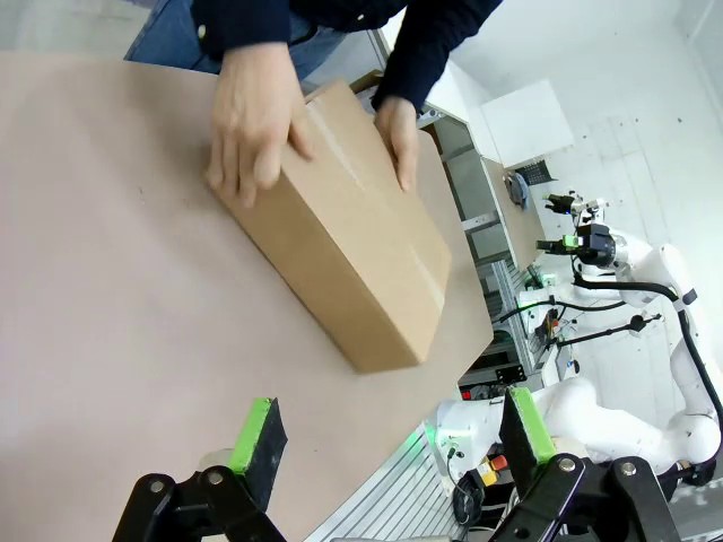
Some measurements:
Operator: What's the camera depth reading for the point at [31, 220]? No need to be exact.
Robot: 271 millimeters
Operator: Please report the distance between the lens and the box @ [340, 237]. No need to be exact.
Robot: 447 millimeters
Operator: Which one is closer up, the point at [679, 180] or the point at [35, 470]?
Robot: The point at [35, 470]
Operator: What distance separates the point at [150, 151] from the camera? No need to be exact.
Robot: 389 millimeters
